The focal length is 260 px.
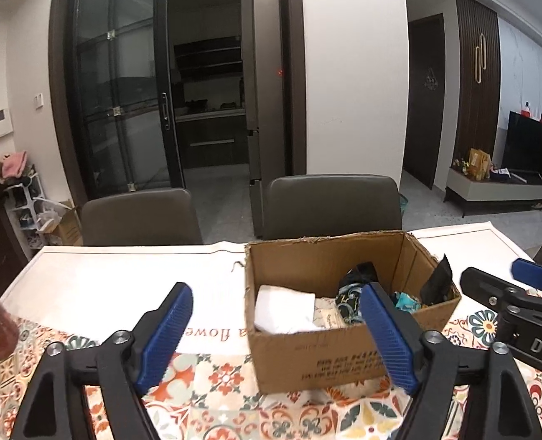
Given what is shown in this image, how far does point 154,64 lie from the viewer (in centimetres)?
115.3

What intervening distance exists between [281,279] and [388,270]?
6.82 inches

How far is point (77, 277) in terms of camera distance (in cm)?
49.3

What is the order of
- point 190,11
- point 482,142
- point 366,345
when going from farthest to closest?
point 190,11 → point 482,142 → point 366,345

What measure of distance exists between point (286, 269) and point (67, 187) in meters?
1.775

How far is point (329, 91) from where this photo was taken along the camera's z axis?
1.186 m

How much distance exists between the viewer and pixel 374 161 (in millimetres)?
1376

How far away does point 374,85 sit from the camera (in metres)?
1.158

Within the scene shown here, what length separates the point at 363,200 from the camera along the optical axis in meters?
0.661

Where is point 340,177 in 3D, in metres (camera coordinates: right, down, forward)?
(0.187, -0.113, 0.665)

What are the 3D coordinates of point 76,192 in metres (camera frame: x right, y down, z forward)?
(-1.366, -0.187, 1.416)

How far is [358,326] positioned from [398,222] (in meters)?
0.536

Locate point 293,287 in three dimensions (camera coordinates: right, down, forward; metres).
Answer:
(0.033, 0.101, 0.374)

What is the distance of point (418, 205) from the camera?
2.308 metres

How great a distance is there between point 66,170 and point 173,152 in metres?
0.818

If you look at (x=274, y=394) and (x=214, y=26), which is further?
(x=214, y=26)

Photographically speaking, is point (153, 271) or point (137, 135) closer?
point (153, 271)

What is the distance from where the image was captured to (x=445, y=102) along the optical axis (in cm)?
210.2

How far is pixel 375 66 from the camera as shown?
1.104 metres

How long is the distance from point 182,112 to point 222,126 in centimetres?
62.8

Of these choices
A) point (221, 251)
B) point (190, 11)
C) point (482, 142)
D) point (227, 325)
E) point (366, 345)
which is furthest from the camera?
point (190, 11)

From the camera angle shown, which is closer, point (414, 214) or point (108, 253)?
point (108, 253)

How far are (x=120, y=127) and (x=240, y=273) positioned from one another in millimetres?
1369
